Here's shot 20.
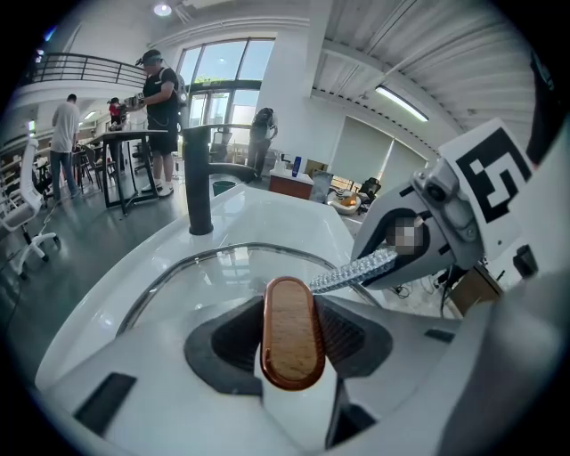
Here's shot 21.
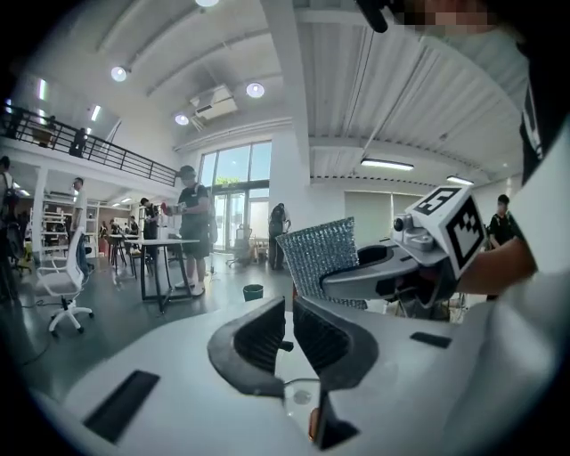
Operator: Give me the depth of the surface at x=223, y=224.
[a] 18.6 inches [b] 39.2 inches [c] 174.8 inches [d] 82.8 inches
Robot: c
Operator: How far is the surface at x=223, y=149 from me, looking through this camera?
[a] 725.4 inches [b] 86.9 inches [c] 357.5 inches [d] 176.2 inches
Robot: d
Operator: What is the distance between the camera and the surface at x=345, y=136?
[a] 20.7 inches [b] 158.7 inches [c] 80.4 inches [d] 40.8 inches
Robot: c
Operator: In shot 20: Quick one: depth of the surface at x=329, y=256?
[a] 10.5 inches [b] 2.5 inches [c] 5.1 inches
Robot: a
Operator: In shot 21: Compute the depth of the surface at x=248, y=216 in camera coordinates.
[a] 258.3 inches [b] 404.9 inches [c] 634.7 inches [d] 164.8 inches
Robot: d
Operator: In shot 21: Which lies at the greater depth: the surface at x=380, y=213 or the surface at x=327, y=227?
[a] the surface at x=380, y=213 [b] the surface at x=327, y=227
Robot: a
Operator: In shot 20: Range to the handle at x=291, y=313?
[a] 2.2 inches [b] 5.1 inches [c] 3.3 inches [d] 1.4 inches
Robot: c
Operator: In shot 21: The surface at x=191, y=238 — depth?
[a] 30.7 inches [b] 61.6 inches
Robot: b
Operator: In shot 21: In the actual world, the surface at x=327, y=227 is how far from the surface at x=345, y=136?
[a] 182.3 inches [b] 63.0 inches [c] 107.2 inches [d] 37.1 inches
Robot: c
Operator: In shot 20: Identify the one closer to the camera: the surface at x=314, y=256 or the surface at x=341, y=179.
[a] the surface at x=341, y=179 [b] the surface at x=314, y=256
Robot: b
